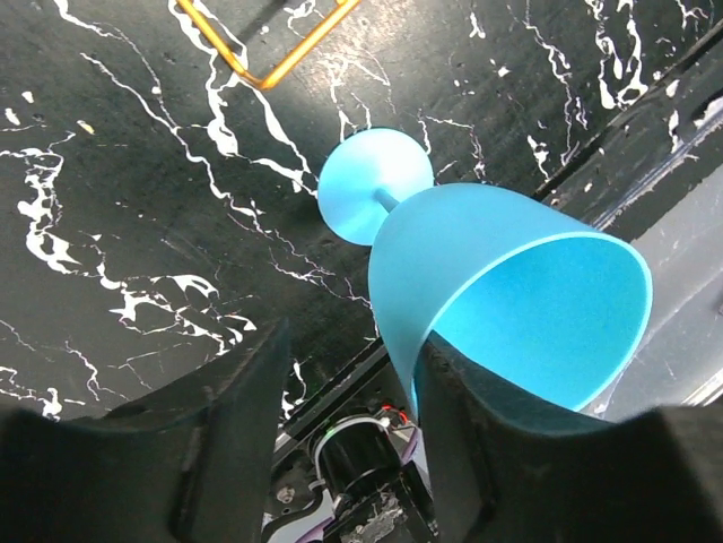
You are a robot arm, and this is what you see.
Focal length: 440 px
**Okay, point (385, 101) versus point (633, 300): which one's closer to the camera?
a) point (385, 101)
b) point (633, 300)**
b) point (633, 300)

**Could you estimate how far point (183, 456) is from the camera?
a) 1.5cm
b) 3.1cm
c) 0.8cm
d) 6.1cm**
d) 6.1cm

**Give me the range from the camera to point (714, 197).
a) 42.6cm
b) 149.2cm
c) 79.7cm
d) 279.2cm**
a) 42.6cm

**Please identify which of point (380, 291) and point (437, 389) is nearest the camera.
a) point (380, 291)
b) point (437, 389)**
b) point (437, 389)

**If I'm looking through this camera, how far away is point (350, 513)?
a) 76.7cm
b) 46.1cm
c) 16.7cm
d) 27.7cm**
d) 27.7cm

